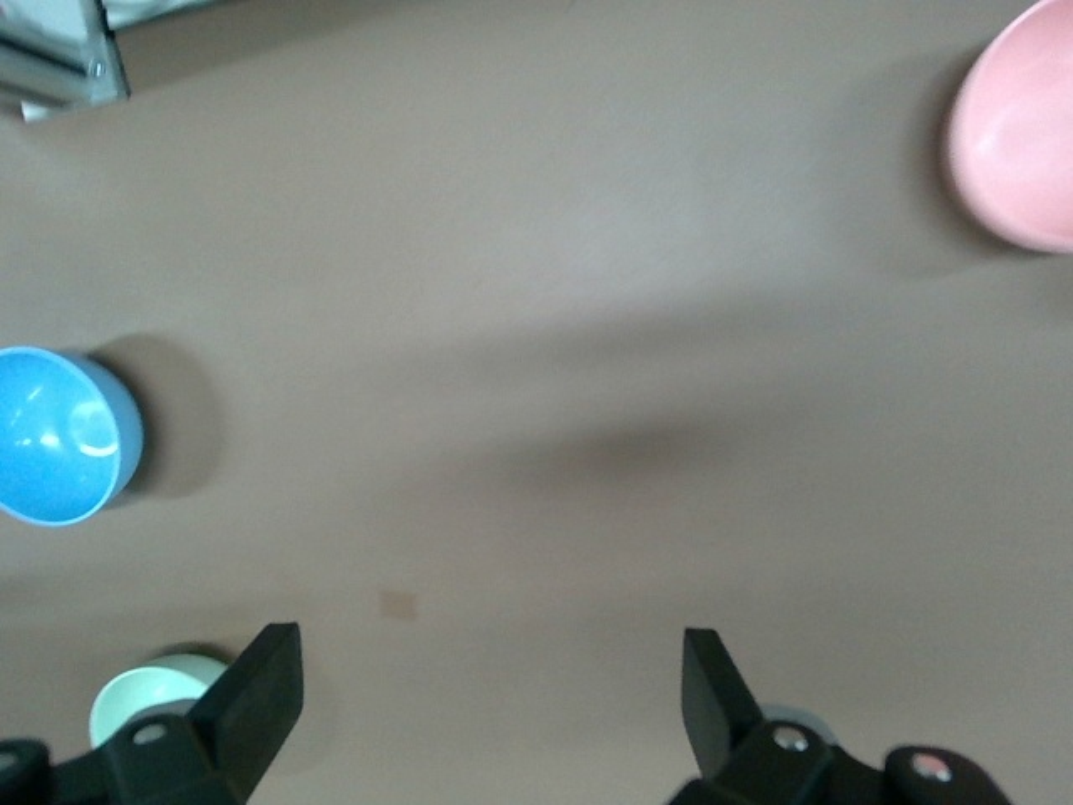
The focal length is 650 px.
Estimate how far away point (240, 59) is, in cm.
45.3
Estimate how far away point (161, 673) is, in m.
0.54
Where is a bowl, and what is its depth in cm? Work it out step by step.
Location: (69, 418)
Endpoints: (72, 354), (72, 524)
Size in pixels = 524 - 354 = 170 px
Physical size ≈ 13.1 cm
Depth = focal length × physical size / size in pixels = 650 × 13.1 / 170 = 50.1 cm
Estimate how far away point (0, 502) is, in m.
0.49
